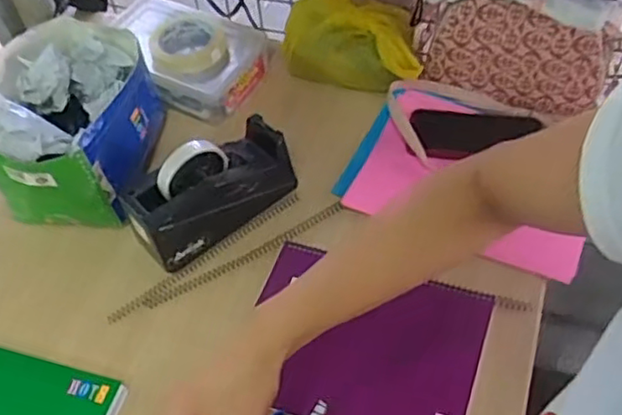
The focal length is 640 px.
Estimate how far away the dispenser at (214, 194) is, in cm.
74.2
